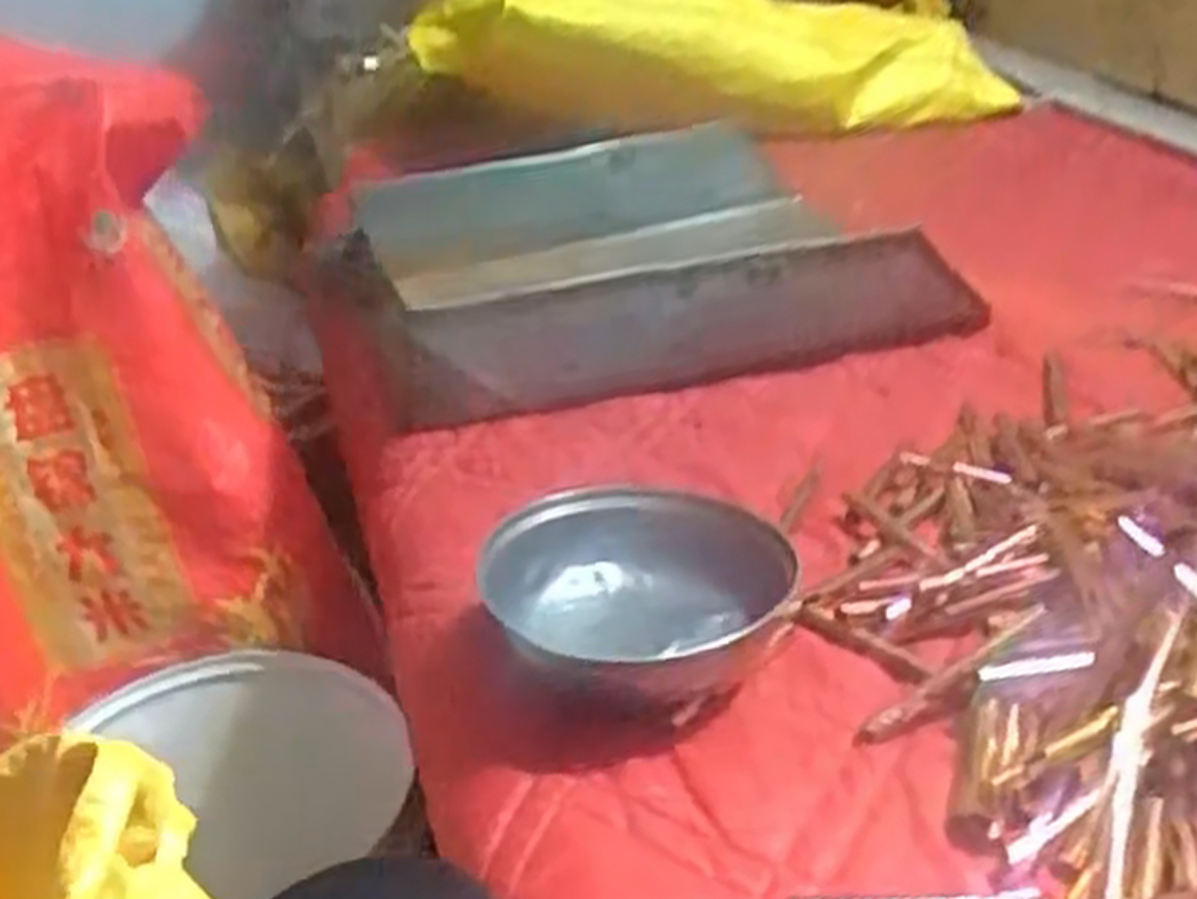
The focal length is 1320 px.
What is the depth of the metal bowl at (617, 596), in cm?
59.3
